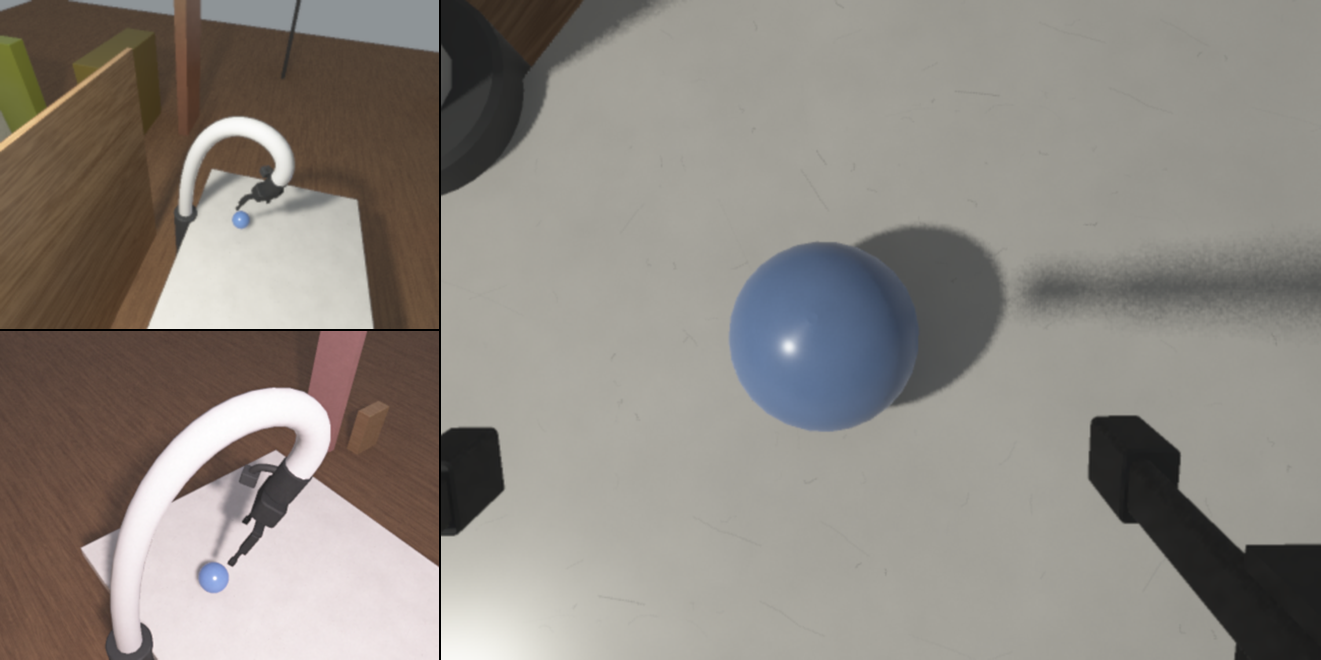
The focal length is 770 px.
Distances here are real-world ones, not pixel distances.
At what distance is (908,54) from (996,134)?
0.167ft

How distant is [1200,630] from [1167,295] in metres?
0.12

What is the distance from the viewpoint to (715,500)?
0.29 meters

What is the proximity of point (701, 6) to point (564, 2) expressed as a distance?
55.1 centimetres

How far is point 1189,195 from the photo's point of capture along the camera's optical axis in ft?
1.01

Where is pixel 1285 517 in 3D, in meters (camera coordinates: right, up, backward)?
(0.147, -0.068, -0.286)

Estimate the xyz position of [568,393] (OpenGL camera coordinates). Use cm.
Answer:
(-12.6, -2.6, -30.3)

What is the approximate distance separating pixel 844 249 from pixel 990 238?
0.08 meters

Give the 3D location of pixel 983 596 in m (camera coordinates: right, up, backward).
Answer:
(0.038, -0.099, -0.284)

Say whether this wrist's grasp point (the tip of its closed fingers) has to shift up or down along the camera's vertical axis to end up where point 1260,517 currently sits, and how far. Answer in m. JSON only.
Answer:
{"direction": "down", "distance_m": 0.046}

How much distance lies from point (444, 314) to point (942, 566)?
0.23 metres

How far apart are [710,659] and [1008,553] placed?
4.66 inches

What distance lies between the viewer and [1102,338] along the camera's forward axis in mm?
300

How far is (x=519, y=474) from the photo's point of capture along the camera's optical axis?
0.30 meters

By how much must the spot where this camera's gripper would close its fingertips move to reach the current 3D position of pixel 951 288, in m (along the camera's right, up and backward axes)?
(0.044, 0.039, -0.167)

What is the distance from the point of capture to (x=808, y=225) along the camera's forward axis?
0.31m

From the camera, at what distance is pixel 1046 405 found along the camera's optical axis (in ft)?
0.97

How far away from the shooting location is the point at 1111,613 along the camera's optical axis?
0.28 meters

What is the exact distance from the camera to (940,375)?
0.982 ft

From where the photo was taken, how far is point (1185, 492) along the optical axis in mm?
288
